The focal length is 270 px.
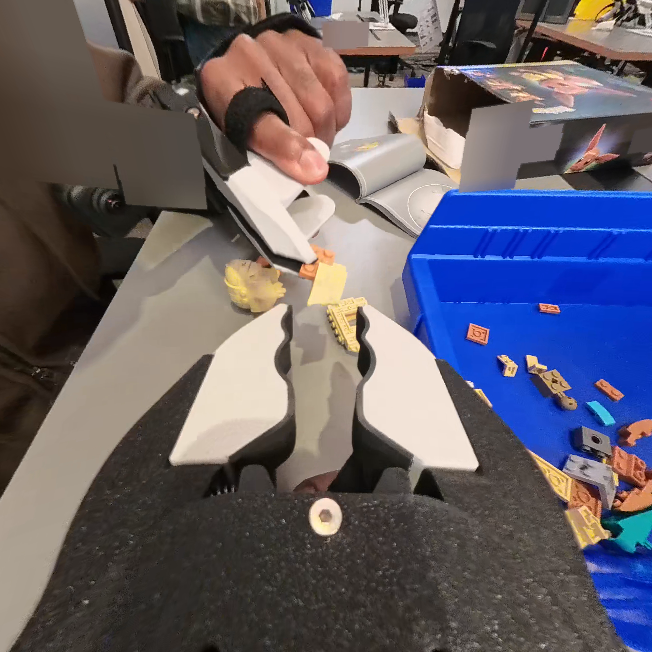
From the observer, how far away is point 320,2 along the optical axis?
1873mm

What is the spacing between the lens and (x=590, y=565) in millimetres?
136

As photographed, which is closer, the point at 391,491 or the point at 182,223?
the point at 391,491

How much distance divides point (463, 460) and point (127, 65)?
0.47 m

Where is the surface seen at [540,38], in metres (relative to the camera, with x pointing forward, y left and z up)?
(2.035, -1.595, 2.136)

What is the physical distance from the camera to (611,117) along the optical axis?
0.36 m

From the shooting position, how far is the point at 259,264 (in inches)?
8.84

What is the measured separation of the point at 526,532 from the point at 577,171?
1.877ft

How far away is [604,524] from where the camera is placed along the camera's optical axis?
15.5 centimetres

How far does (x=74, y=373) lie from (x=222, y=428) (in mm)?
225

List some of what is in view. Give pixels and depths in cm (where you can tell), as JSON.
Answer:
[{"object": "grey table", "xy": [159, 317], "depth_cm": 24.9}, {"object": "open grey booklet", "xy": [381, 176], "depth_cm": 35.5}, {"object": "tan head-shaped assembly", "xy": [252, 284], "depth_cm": 21.8}, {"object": "tan frame assembly", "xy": [344, 323], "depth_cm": 23.3}, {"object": "torn cardboard box", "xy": [529, 91]}, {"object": "plate", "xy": [319, 261], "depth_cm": 14.5}]

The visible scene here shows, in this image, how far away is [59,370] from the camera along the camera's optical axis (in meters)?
0.25

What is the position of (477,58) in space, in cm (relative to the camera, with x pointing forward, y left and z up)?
(188.6, -104.3, 184.1)

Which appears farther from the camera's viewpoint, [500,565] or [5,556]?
[5,556]

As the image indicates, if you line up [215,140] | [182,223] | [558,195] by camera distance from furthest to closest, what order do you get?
1. [182,223]
2. [558,195]
3. [215,140]

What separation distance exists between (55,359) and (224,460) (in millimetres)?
287

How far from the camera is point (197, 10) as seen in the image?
1.22 meters

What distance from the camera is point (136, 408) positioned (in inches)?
7.85
